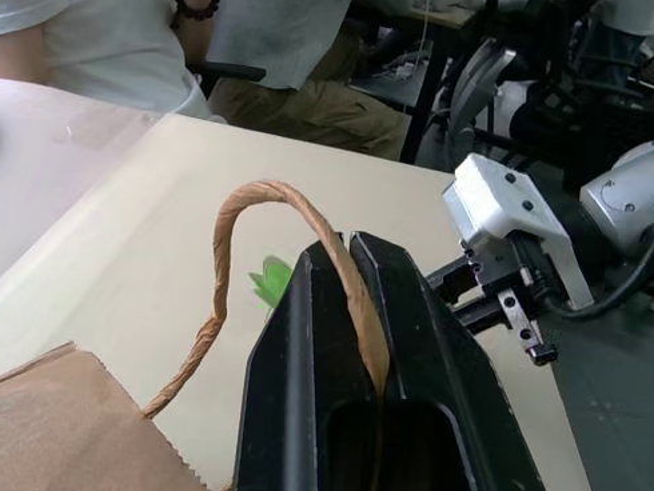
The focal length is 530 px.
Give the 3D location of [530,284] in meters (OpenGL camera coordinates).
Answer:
(0.087, -0.017, -0.227)

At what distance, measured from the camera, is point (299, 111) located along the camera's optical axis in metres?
1.264

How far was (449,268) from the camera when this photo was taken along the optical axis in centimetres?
28.0

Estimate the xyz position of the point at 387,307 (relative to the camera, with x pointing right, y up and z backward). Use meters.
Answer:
(0.008, -0.008, -0.071)

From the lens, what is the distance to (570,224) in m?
0.260

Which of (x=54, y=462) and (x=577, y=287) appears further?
(x=577, y=287)

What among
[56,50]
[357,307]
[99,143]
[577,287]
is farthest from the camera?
[56,50]

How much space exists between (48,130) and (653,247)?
513mm

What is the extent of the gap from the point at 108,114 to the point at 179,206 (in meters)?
0.196

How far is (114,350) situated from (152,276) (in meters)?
0.071

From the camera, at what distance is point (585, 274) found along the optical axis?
0.847ft

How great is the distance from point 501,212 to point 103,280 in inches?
10.41

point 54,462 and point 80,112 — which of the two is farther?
point 80,112

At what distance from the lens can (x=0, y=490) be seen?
0.355 feet

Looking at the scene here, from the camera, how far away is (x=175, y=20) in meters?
0.982

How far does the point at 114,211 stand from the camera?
1.370 ft

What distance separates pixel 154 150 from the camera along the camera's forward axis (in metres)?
0.512

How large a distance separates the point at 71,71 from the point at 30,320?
57.5 cm

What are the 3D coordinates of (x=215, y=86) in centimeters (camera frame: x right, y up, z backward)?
(-25.4, 36.4, -116.5)

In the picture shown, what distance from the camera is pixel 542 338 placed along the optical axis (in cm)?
23.3

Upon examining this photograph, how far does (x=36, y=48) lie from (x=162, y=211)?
47.1 centimetres

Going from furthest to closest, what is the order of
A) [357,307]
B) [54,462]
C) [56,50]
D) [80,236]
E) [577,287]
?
1. [56,50]
2. [80,236]
3. [577,287]
4. [54,462]
5. [357,307]
